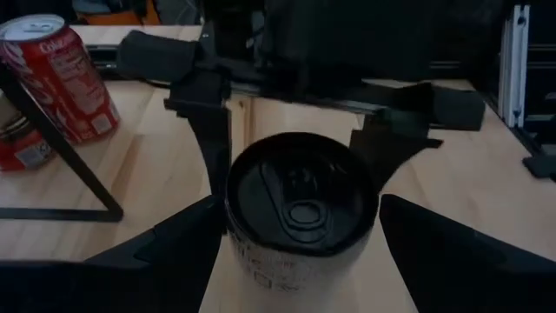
What is the projected distance from the fingertips to the red can near (43, 52) along the approach direction (mm)? No need to be exact.
168 mm
Depth reading at the black-topped can near (301, 196) (mm)? No need to be exact.
98 mm
The red can near (43, 52) is on the left or the right of the end effector?
left
Up or down from the gripper's aim in the wrist cam: how far to the red can near (43, 52) (mm)? No need to be exact.
up: 60 mm
how far to strafe and how far to raise or lower to aim at the black-topped can near (301, 196)
Give it in mm. No need to be exact.
left: 2 mm; up: 9 mm
